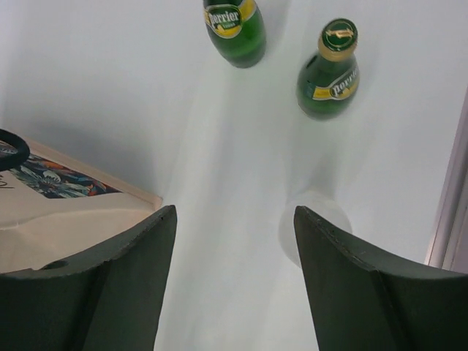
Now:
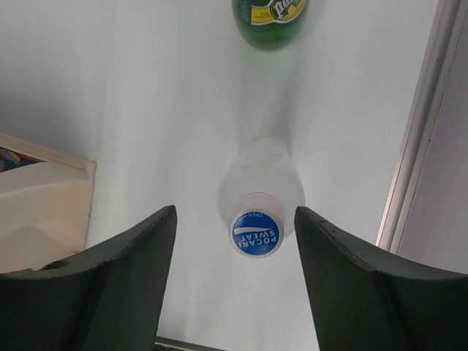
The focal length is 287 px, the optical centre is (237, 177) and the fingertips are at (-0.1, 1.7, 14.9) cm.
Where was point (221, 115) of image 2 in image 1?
[275, 168]
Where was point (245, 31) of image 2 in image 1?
[305, 103]
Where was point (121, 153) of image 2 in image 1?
[185, 192]
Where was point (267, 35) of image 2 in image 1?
[322, 108]
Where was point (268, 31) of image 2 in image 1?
[324, 105]
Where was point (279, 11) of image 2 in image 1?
[336, 91]
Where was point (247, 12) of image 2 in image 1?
[311, 90]
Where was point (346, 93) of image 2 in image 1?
[386, 158]
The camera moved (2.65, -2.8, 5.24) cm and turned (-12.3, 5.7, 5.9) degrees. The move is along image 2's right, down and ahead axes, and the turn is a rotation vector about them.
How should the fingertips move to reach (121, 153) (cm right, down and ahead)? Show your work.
Same point in image 1: (185, 192)
Lens distortion: small
Without the rotation = (185, 192) rotated by (12.3, -5.7, -5.9) degrees = (153, 137)
Parallax in x = 153 − 121 = 32 px
Pixels from centre = 153 − 237 = -84 px
Depth = (focal length × move right − pixels from centre × move ahead) / parallax = (287 × 2.65 − (-84) × 5.24) / 32 = (760.55 − (-440.16)) / 32 = 1200.71 / 32 = 37.5 cm
Right of the camera = (x − centre x) × depth / focal length = (121 − 237) × 37.5 / 287 = -15.2 cm
Down from the camera = (y − centre y) × depth / focal length = (153 − 177) × 37.5 / 287 = -3.1 cm
From the fingertips = (right, down, depth) − fingertips = (-15.2, -3.1, 37.5) − (-0.1, 1.7, 14.9) = (-15.1, -4.8, 22.6) cm
Between the fingers? no
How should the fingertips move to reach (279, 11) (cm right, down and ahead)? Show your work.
Same point in image 1: (336, 91)
Lens distortion: small
Without the rotation = (336, 91) rotated by (12.3, -5.7, -5.9) degrees = (300, 12)
Parallax in x = 300 − 279 = 21 px
Pixels from centre = 300 − 237 = 63 px
Depth = (focal length × move right − pixels from centre × move ahead) / parallax = (287 × 2.65 − 63 × 5.24) / 21 = (760.55 − 330.12) / 21 = 430.43 / 21 = 20.5 cm
Right of the camera ≈ 3.1 cm
Down from the camera ≈ -12.0 cm
From the fingertips = (right, down, depth) − fingertips = (3.1, -12.0, 20.5) − (-0.1, 1.7, 14.9) = (3.2, -13.7, 5.6) cm
Between the fingers? no
